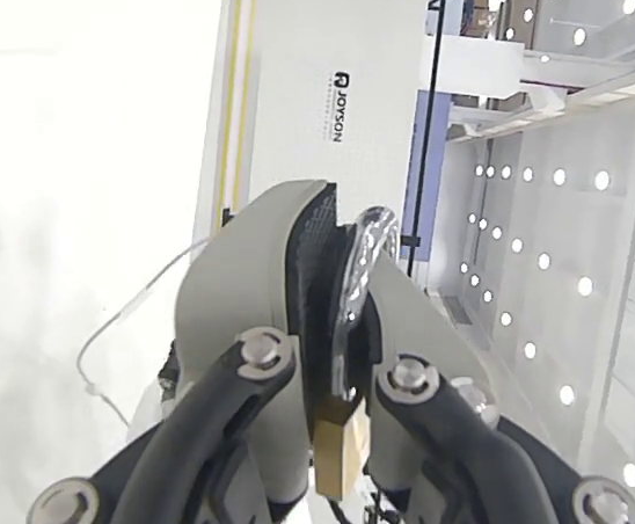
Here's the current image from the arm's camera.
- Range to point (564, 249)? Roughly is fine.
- About 6.6m from the camera.
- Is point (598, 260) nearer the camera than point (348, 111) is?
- no
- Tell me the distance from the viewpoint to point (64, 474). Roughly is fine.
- Around 0.5m.
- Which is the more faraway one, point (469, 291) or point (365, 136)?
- Point (469, 291) is further.
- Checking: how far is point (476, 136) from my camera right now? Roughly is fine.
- Somewhere near 7.7m.
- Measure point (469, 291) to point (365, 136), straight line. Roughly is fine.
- That's roughly 5.6m.
